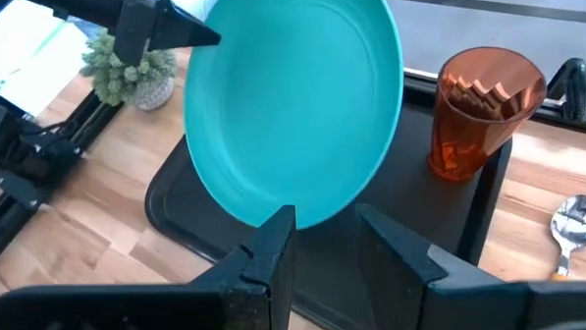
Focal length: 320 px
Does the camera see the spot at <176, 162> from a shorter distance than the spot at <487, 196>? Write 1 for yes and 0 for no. 0
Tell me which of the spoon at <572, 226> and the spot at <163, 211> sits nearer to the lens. Pretty sure it's the spoon at <572, 226>.
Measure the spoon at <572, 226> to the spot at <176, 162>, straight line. Looks like 21.2 inches.
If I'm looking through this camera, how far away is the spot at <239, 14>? Somewhere near 13.4 inches.
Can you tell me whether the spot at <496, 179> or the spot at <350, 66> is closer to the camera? I'd say the spot at <350, 66>.
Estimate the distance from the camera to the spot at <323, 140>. About 12.4 inches from the camera.
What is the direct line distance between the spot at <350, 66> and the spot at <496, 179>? roughly 9.6 inches
